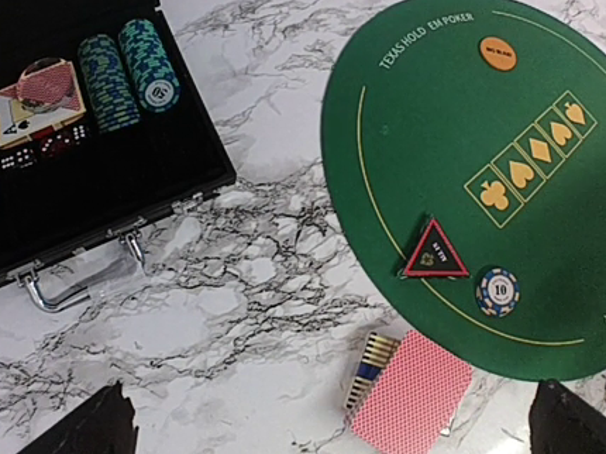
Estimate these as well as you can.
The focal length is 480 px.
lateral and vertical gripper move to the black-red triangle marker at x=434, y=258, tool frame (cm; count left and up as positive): -9.4, -15.2
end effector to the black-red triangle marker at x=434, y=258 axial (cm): 27.4
